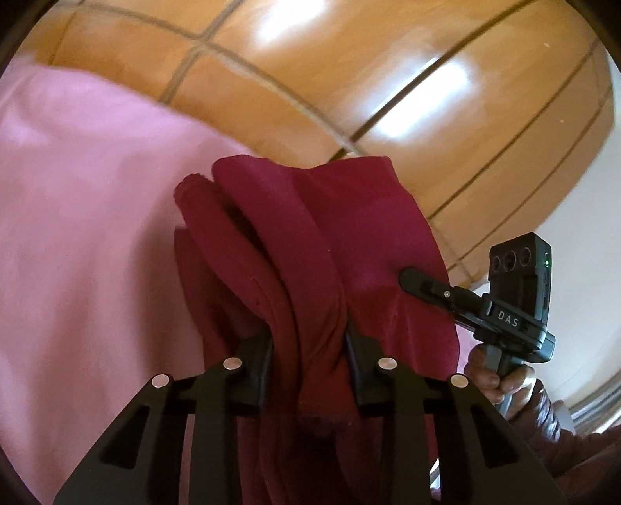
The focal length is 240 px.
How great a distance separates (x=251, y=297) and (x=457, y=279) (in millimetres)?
1238

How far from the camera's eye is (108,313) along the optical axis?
0.366 feet

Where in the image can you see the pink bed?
(76, 233)

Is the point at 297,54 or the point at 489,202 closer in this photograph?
the point at 297,54

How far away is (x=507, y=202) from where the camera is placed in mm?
735

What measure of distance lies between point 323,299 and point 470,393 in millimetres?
74

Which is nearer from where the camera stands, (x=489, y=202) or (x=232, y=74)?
(x=232, y=74)

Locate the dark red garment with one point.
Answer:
(329, 241)

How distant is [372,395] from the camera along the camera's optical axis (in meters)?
0.073

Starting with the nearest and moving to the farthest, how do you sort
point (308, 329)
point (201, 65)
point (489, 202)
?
point (308, 329)
point (201, 65)
point (489, 202)

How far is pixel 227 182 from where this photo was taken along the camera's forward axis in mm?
128

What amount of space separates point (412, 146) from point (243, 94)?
1.415 ft

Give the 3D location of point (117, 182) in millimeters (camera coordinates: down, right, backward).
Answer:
(-70, -189, -173)

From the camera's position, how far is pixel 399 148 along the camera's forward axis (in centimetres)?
55.1

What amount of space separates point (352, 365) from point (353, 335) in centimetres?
1.7

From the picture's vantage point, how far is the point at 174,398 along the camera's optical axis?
6.7 centimetres

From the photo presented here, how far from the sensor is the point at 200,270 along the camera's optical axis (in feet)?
0.557

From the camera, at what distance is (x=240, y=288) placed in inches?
4.41

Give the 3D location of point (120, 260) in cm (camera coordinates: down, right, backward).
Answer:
(0.5, -14.2, -13.9)
